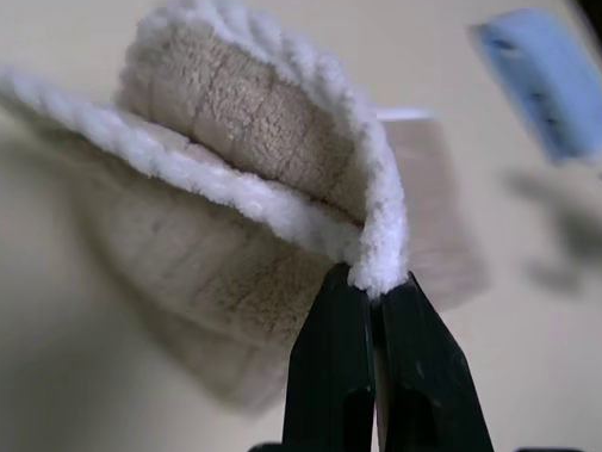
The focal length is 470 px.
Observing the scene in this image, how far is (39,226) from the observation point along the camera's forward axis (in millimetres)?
209

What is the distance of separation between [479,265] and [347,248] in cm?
27.6

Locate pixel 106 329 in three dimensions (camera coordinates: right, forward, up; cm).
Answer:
(-8.5, 20.9, -4.6)

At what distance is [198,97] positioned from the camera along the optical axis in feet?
0.447

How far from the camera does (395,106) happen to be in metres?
0.378

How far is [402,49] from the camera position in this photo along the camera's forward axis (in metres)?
0.412

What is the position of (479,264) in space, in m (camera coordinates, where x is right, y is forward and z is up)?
(0.144, 0.370, -0.031)

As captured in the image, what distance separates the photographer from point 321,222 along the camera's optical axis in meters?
0.132

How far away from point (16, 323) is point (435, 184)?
295 mm

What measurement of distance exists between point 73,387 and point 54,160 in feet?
0.334

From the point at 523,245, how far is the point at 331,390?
0.393 metres

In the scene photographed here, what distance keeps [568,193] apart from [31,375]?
514 millimetres

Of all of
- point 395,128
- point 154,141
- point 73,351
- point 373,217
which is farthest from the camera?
point 395,128

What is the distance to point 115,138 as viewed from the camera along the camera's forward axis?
5.27 inches

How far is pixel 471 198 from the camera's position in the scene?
39.5 cm

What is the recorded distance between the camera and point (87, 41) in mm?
250

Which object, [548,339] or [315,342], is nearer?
[315,342]

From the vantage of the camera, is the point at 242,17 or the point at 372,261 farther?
the point at 242,17

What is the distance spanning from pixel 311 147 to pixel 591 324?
1.403 ft

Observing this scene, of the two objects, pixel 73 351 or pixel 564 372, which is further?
pixel 564 372

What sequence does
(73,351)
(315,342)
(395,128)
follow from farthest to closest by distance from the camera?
(395,128)
(73,351)
(315,342)

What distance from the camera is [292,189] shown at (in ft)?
0.451

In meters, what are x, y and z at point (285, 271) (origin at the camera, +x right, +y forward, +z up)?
(-0.005, 0.146, -0.014)
